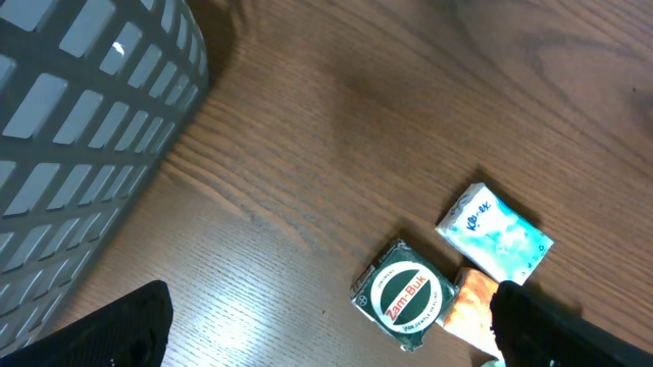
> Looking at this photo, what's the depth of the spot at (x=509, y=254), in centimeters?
Around 25.8 cm.
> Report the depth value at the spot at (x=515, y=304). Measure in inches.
Around 3.2 in.
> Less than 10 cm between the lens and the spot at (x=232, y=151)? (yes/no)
No.
